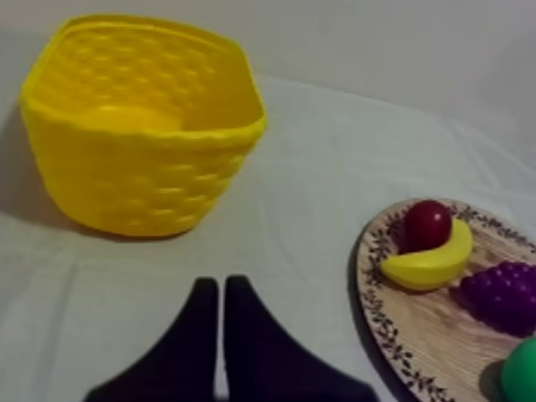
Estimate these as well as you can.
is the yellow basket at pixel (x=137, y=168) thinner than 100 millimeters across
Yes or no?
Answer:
No.
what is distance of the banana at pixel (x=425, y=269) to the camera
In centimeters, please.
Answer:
Looks like 37.2 centimeters.
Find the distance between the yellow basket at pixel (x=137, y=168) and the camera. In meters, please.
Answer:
I'd say 0.319 meters.
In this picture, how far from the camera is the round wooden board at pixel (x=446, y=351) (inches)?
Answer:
The depth is 13.4 inches.
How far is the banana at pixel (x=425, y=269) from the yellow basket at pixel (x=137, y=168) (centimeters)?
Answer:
Best guess: 26.1 centimeters.
